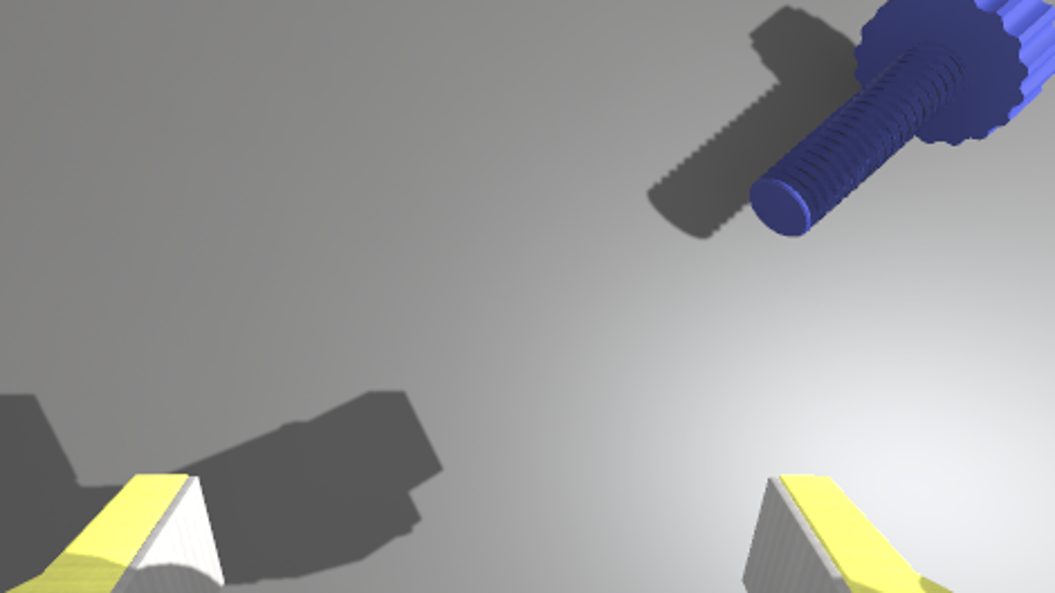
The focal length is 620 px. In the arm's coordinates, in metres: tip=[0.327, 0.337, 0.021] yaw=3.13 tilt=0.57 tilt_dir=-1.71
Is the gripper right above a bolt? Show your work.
Bolt: at (941, 57)
Spot straight below the gripper: (464, 472)
Error right in the image ≈ 0.128 m
Error up in the image ≈ 0.113 m
Image right, in the arm's axes = (cos(yaw), sin(yaw)) = (cos(3.13), sin(3.13)) = (-1.000, 0.012)
Image up, in the arm's axes = (-sin(yaw), cos(yaw)) = (-0.012, -1.000)
Move = error right · image right + error up · image up = 0.128 · (-1.000, 0.012) + 0.113 · (-0.012, -1.000) = (-0.129, -0.111) m
New position = tip + move = (0.327, 0.337) + (-0.129, -0.111) = (0.198, 0.226) m
Distance to move = √((-0.129)² + (-0.111)²) = 0.170 m
Lined up (within 0.02 m)? 0.170 ≥ 0.02, so no
